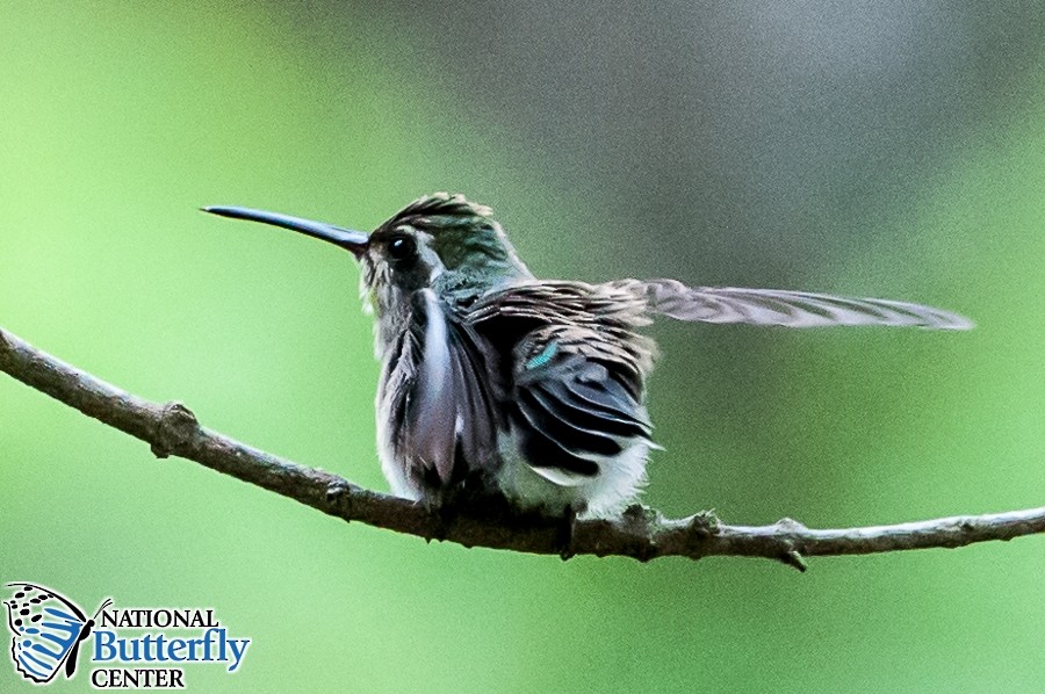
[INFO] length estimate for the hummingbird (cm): 9.0
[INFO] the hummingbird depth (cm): 20.7
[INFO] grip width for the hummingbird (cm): 3.5
